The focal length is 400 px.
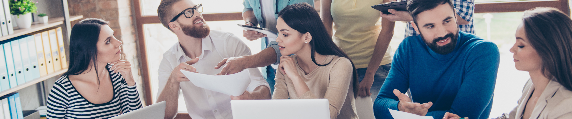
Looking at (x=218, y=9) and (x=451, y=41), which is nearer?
(x=451, y=41)

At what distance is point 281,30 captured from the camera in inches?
72.2

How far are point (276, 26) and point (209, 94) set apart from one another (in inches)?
21.4

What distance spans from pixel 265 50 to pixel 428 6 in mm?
824

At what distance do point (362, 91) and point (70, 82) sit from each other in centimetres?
141

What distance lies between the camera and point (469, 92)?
1505mm

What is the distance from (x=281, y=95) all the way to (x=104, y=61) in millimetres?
839

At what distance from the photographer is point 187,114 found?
359 centimetres

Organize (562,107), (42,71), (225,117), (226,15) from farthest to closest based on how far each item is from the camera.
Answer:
(226,15)
(42,71)
(225,117)
(562,107)

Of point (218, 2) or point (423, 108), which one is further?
point (218, 2)

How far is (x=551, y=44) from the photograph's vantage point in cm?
115

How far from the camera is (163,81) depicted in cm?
206

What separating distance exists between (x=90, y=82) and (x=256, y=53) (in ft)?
2.57

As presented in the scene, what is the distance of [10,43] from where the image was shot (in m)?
2.42

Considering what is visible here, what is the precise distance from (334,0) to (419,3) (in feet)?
2.16

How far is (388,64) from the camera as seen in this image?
86.5 inches

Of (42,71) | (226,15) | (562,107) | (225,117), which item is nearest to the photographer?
(562,107)

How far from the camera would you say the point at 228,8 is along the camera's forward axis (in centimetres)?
333

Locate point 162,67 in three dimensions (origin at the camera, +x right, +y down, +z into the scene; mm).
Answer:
(-641, 44, 2087)

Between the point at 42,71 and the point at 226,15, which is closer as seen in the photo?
the point at 42,71

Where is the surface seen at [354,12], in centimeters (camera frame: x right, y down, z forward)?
(36, -25, 209)

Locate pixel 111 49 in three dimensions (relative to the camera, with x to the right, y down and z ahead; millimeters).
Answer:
(-804, -45, 1850)

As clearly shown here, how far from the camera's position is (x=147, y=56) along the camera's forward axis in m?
3.57
